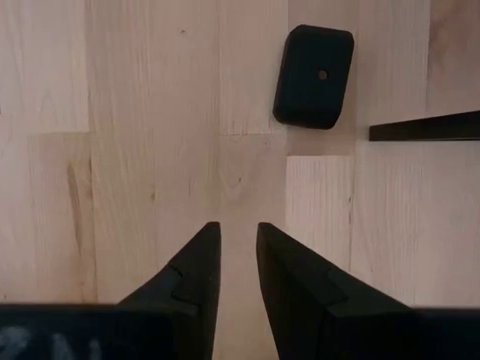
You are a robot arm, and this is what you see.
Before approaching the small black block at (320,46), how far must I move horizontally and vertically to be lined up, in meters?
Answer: Right 0.059m / up 0.064m
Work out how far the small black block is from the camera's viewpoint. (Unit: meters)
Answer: About 0.200m
